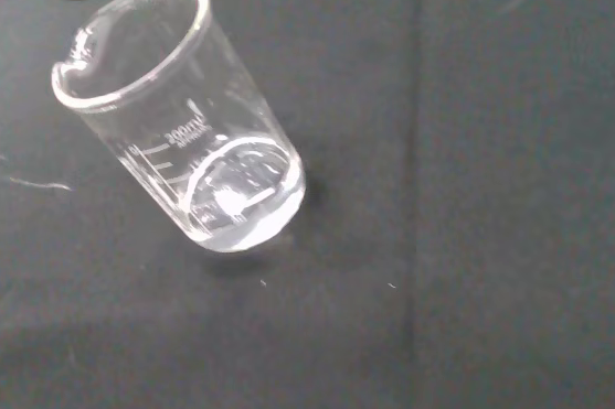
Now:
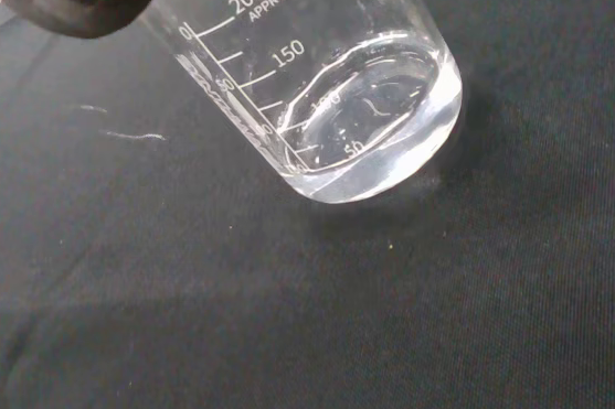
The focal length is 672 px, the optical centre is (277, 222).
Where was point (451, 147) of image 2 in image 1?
[299, 216]
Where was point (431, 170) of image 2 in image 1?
[287, 231]
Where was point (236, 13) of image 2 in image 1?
[170, 143]
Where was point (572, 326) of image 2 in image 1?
[369, 331]
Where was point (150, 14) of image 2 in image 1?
[108, 138]
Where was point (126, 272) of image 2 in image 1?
[55, 301]
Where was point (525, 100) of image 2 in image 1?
[343, 187]
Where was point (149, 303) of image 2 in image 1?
[81, 325]
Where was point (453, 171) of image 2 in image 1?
[300, 232]
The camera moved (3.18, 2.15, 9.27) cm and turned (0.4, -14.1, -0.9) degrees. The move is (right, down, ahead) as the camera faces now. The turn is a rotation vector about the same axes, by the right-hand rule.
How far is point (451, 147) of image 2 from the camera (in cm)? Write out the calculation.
Match in image 1: (299, 216)
Lens distortion: small
Without the rotation = (299, 216) rotated by (-0.4, 14.1, 0.9) degrees = (469, 222)
Shift in y = 222 − 147 = 75 px
Pixels from centre = 222 − 222 = 0 px
Depth = (focal length × move down − pixels from centre × move ahead) ÷ shift = (672 × 2.15 − 0 × 9.27) ÷ 75 = (1444.8 − 0) ÷ 75 = 1444.8 ÷ 75 = 19.3 cm
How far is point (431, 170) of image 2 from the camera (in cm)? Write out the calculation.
Match in image 1: (287, 231)
Lens distortion: small
Without the rotation = (287, 231) rotated by (-0.4, 14.1, 0.9) degrees = (456, 238)
Shift in y = 238 − 170 = 68 px
Pixels from centre = 238 − 222 = 16 px
Depth = (focal length × move down − pixels from centre × move ahead) ÷ shift = (672 × 2.15 − 16 × 9.27) ÷ 68 = (1444.8 − 148.32) ÷ 68 = 1296.48 ÷ 68 = 19.1 cm
